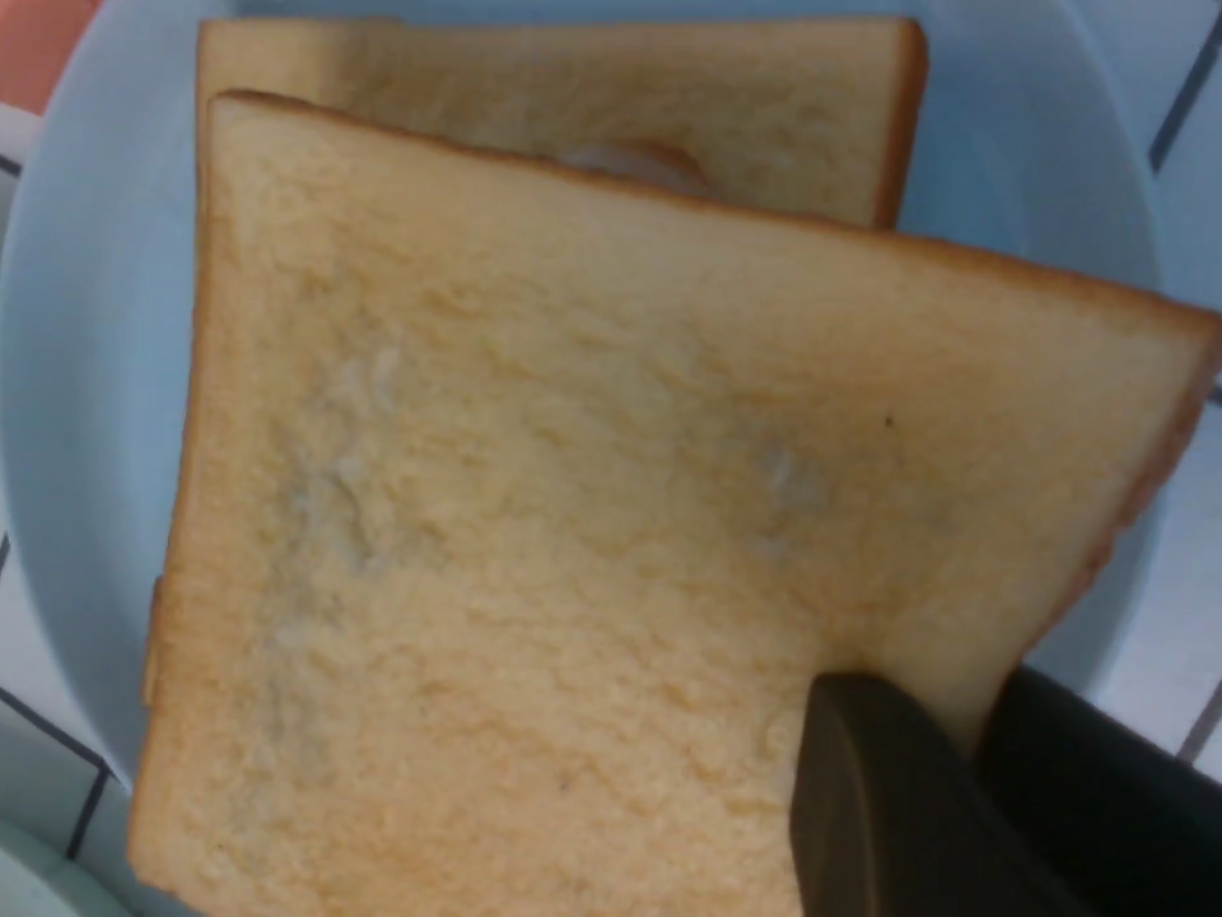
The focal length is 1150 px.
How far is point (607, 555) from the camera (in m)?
0.12
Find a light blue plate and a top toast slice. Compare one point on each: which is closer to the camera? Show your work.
Light blue plate: pixel (75, 382), depth ≈ 22.1 cm
Top toast slice: pixel (546, 508), depth ≈ 11.6 cm
Depths: 11.6 < 22.1
Closer to the camera: top toast slice
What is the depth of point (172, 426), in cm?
22.3
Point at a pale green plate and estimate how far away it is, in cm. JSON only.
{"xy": [12, 867], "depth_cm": 23.0}
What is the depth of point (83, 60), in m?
0.21
